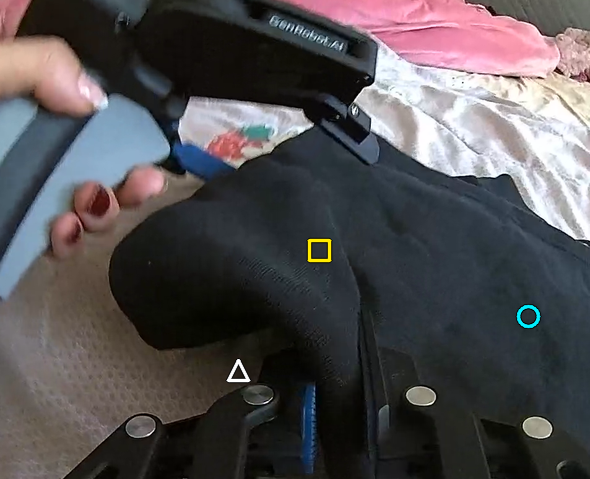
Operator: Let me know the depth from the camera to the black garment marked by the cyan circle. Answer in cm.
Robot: roughly 15.3 cm
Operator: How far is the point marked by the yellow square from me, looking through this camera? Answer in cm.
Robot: roughly 11.6 cm
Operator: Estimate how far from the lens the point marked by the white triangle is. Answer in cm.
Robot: roughly 14.0 cm
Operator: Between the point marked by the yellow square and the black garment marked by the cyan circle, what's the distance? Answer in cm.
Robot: roughly 11.4 cm
